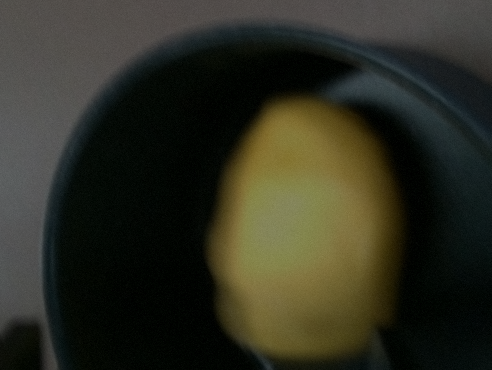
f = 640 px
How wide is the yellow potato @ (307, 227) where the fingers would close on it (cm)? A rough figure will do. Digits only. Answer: 7
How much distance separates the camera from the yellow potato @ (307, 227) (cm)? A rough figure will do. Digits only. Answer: 20
